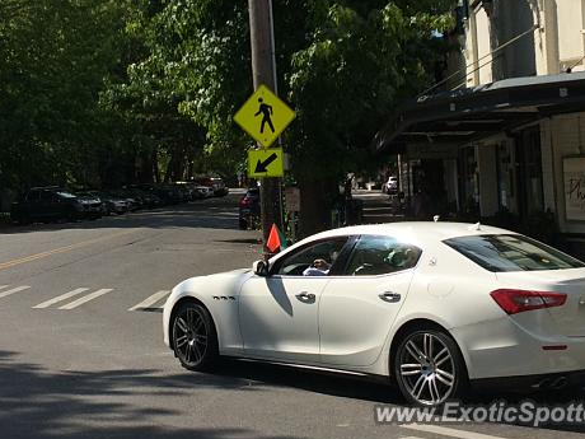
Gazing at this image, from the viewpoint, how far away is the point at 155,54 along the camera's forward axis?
19.3m

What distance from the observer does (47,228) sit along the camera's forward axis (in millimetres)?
34322

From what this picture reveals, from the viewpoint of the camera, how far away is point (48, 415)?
21.8 feet

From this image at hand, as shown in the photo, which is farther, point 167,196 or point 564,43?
point 167,196

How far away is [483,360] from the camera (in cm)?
616

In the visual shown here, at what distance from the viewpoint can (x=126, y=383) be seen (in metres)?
7.84

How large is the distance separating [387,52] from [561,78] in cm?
469

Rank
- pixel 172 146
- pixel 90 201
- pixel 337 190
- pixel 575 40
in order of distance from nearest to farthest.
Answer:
pixel 575 40, pixel 337 190, pixel 90 201, pixel 172 146

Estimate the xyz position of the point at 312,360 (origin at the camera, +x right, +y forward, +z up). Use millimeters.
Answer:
(172, 7296, -1236)

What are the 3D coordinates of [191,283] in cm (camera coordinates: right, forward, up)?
(-103, 844, -65)

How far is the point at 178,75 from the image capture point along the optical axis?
1804 cm

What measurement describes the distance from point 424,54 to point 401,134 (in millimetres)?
5656

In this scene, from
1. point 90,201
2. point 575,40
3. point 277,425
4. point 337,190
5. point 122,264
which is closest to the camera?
point 277,425

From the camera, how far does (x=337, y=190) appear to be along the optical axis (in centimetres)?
2420

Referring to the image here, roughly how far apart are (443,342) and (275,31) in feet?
37.5

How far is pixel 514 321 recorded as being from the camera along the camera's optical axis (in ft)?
19.9

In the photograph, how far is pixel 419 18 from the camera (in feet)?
50.8

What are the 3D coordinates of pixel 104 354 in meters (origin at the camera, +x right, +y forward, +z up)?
(-2.12, 9.38, -1.53)

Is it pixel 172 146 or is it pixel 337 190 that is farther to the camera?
pixel 172 146

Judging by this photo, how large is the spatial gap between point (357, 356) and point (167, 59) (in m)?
13.5

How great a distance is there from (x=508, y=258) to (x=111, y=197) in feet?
144

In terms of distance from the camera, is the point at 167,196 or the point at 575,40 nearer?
the point at 575,40

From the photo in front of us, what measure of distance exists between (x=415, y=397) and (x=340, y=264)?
1.34 m
